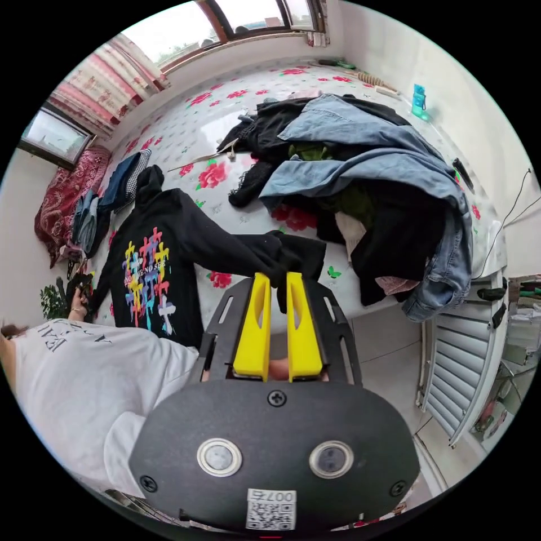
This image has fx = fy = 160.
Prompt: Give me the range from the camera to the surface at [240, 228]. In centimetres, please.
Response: 57.8 cm, roughly.

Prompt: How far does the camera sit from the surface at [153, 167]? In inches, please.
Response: Its depth is about 25.6 in.

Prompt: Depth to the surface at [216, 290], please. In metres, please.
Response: Estimated at 0.568 m.

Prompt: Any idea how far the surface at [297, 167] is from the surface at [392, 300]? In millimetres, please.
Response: Approximately 538 mm.

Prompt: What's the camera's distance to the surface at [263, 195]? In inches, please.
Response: Its depth is about 18.5 in.

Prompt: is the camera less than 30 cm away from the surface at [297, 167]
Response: no

